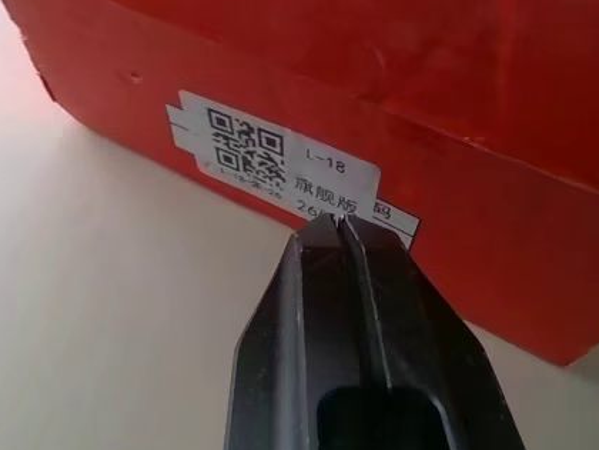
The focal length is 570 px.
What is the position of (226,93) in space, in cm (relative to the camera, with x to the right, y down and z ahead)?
(-1.5, -2.6, 11.1)

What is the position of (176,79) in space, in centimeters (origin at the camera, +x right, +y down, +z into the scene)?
(-2.6, -3.0, 11.6)

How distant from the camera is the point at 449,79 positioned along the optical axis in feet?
0.264

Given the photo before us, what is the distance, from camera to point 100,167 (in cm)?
15.4

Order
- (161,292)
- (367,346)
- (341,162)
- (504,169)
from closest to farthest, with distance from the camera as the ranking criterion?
(367,346) → (504,169) → (341,162) → (161,292)

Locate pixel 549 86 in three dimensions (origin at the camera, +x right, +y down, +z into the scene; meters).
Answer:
(0.033, -0.018, 0.075)

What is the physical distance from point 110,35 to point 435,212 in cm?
7.5

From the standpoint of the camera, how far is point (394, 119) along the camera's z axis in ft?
0.302

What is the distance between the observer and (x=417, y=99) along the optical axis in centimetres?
8.4

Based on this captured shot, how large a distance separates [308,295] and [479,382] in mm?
23

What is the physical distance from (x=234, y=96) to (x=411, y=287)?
56 mm

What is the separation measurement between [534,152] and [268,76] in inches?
1.83

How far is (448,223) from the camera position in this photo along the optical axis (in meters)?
0.107

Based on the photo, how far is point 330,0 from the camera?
8.0 centimetres

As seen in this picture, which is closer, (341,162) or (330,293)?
(330,293)

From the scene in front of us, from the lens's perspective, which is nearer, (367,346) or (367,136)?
(367,346)

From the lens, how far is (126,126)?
0.147m

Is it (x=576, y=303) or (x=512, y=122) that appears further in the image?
(x=576, y=303)

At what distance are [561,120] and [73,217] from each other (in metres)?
0.118

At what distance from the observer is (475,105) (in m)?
0.080

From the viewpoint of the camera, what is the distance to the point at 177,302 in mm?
133

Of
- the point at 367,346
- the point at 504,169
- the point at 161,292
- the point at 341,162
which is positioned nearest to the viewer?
the point at 367,346

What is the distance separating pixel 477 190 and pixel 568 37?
0.031m
